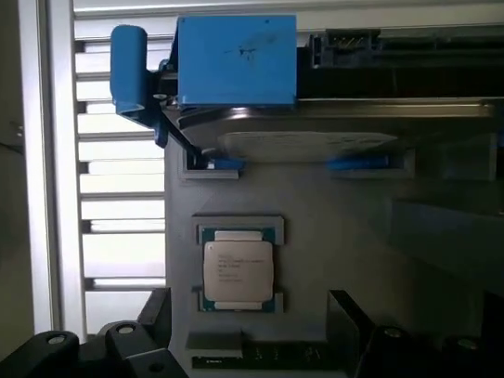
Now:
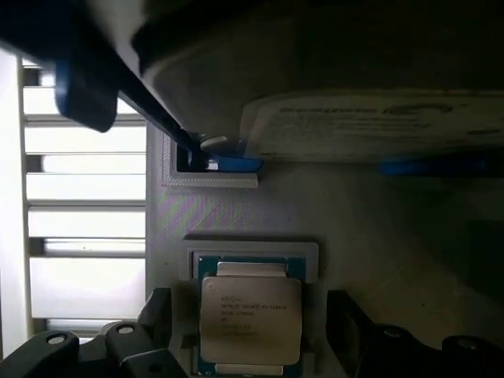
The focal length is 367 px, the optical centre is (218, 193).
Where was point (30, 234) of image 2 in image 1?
[82, 217]
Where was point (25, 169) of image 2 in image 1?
[78, 172]
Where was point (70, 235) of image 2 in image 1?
[111, 218]
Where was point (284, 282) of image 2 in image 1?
[260, 244]
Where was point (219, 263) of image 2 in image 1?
[216, 232]
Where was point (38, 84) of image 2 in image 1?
[86, 111]
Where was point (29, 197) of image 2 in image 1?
[81, 191]
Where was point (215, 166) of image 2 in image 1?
[212, 166]
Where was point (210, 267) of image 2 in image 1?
[210, 235]
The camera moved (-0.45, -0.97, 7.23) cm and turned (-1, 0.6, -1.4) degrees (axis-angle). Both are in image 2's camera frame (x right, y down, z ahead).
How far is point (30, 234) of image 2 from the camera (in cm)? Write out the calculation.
Match in image 1: (82, 217)
Lens distortion: small
Corrected for the turn = (82, 217) rotated by (1, -0.6, 1.4) degrees = (77, 207)
Shift in x = 77 - 30 = 47 px
Pixels from centre = 77 - 218 = -141 px
Depth = (focal length · move right - pixels from centre · move ahead) / shift = (367 · (-0.45) - (-141) · 7.23) / 47 = (-165.15 - (-1019.43)) / 47 = 854.28 / 47 = 18.2 cm
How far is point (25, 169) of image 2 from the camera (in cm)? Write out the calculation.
Match in image 1: (78, 172)
Lens distortion: small
Corrected for the turn = (78, 172) rotated by (1, -0.6, 1.4) degrees = (74, 162)
Shift in x = 74 - 25 = 49 px
Pixels from centre = 74 - 218 = -144 px
Depth = (focal length · move right - pixels from centre · move ahead) / shift = (367 · (-0.45) - (-144) · 7.23) / 49 = (-165.15 - (-1041.12)) / 49 = 875.97 / 49 = 17.9 cm
